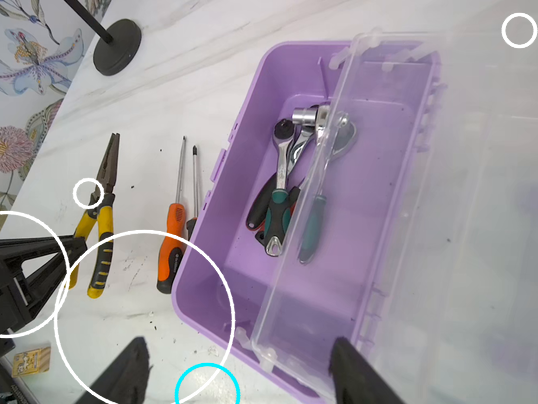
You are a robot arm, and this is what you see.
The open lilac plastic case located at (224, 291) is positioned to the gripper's left.
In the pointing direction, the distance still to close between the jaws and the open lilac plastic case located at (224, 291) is 16 cm.
